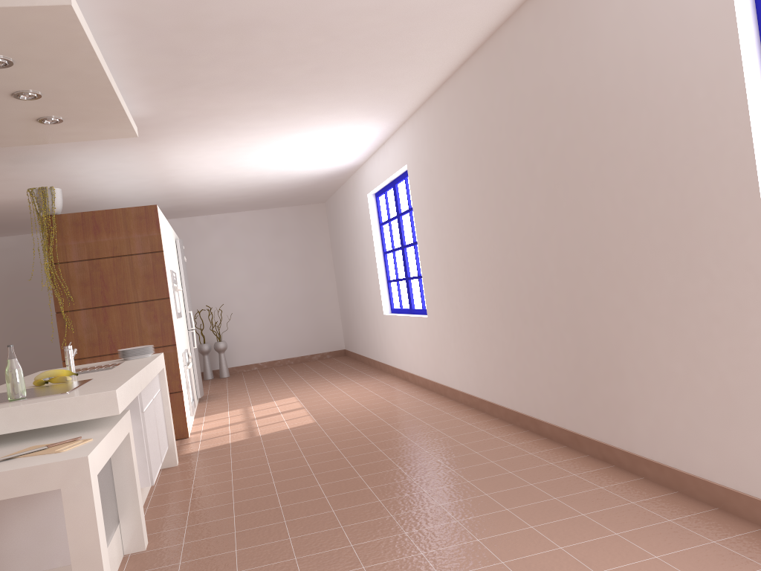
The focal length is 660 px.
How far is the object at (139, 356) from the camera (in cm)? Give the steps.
Opposite edges: (120, 357), (154, 353)
True span ≈ 23.6 cm
Apparent span = √((154 - 120)² + (357 - 353)²) = 34 px
Depth = focal length × true span / apparent span = 660 × 23.6 / 34 = 458.1 cm
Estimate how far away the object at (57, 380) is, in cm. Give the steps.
Opposite edges: (46, 381), (72, 377)
True span ≈ 13.5 cm
Apparent span = √((72 - 46)² + (381 - 377)²) = 26 px
Depth = focal length × true span / apparent span = 660 × 13.5 / 26 = 342.7 cm
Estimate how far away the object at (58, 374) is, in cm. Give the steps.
Opposite edges: (34, 379), (74, 372)
True span ≈ 20.9 cm
Apparent span = √((74 - 34)² + (379 - 372)²) = 41 px
Depth = focal length × true span / apparent span = 660 × 20.9 / 41 = 336.4 cm
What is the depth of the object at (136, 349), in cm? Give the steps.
Opposite edges: (118, 350), (154, 349)
True span ≈ 24.8 cm
Apparent span = √((154 - 118)² + (350 - 349)²) = 36 px
Depth = focal length × true span / apparent span = 660 × 24.8 / 36 = 454.7 cm
